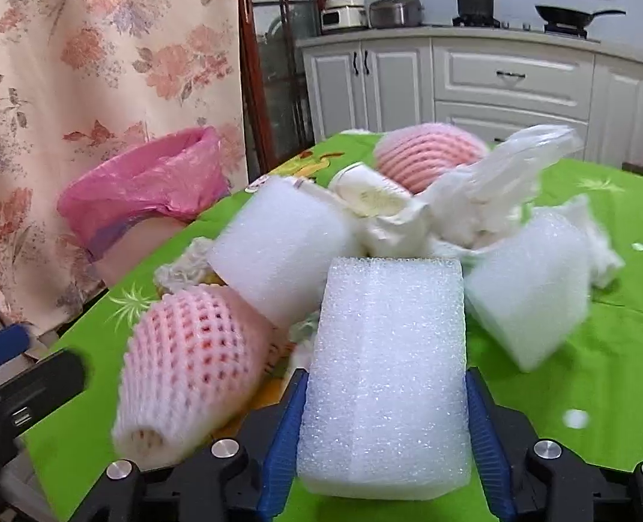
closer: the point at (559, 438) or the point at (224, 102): point at (559, 438)
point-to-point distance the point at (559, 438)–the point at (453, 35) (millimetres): 1724
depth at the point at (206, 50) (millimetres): 663
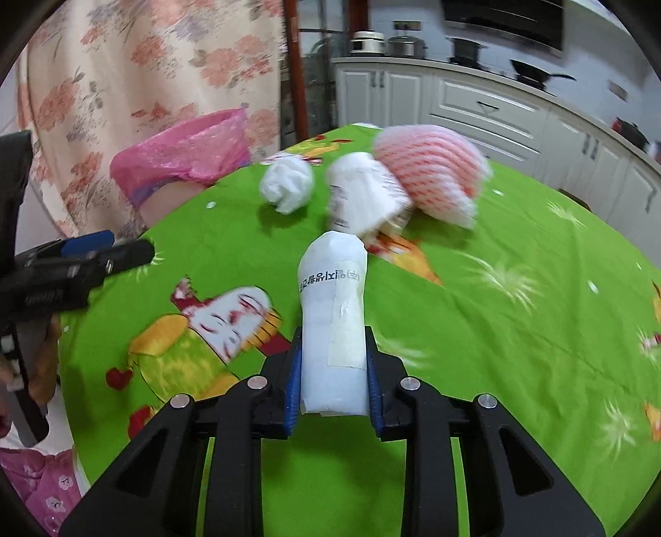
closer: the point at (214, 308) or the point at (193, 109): point at (214, 308)
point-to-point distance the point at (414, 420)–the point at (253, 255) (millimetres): 173
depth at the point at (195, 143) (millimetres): 256
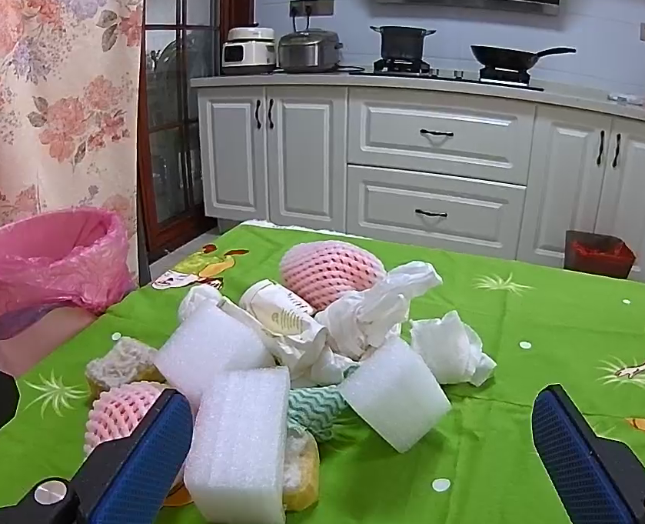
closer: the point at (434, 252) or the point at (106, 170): point at (434, 252)
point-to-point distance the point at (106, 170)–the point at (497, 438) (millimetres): 807
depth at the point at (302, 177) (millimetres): 2062
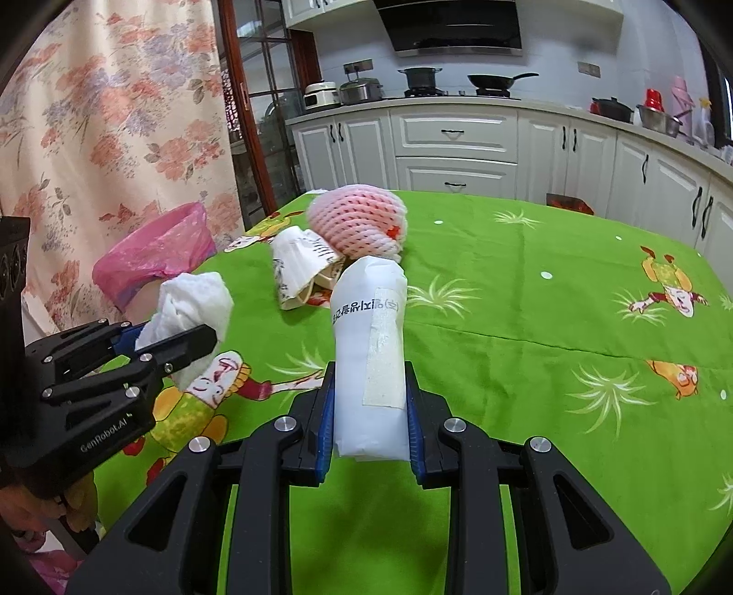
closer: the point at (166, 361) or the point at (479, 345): point at (166, 361)
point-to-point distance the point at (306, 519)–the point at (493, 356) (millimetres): 158
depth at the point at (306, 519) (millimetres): 117
